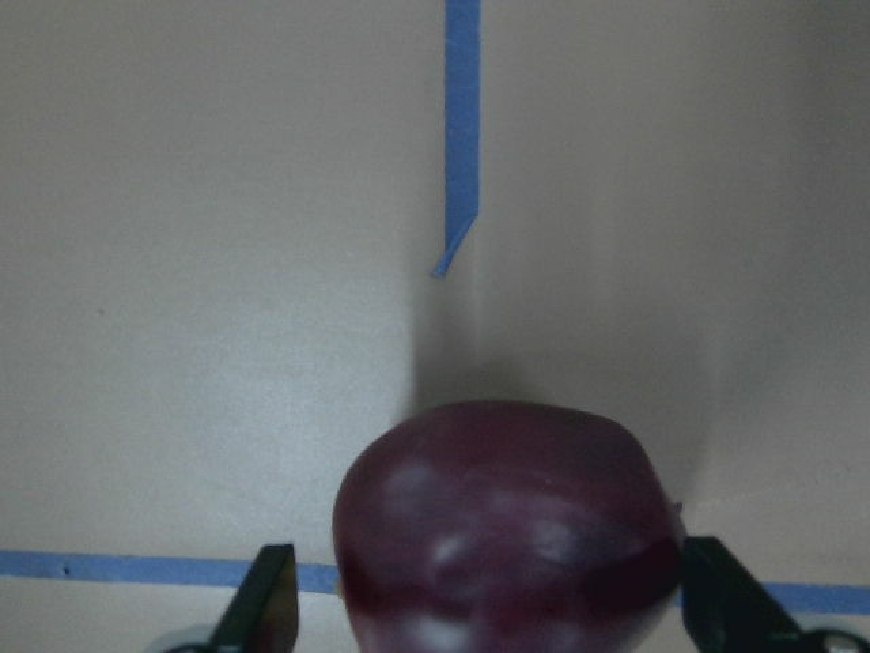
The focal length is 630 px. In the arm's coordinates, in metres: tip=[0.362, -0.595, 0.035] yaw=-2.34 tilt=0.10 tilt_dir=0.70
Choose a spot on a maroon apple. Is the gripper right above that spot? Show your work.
Maroon apple: at (503, 527)
Where the gripper would land: (484, 554)
Gap right in the image ≈ 0.005 m
Gap up in the image ≈ 0.015 m
Image right, in the arm's axes = (cos(yaw), sin(yaw)) = (cos(-2.34), sin(-2.34)) = (-0.696, -0.718)
Image up, in the arm's axes = (-sin(yaw), cos(yaw)) = (0.718, -0.696)
Move = gap right × image right + gap up × image up = 0.005 × (-0.696, -0.718) + 0.015 × (0.718, -0.696) = (0.007, -0.014) m
Target = tip + move = (0.362, -0.595) + (0.007, -0.014) = (0.369, -0.609) m
Distance to move = √(0.007² + (-0.014)²) = 0.016 m
Lined up (within 0.02 m)? 0.016 < 0.02, so yes
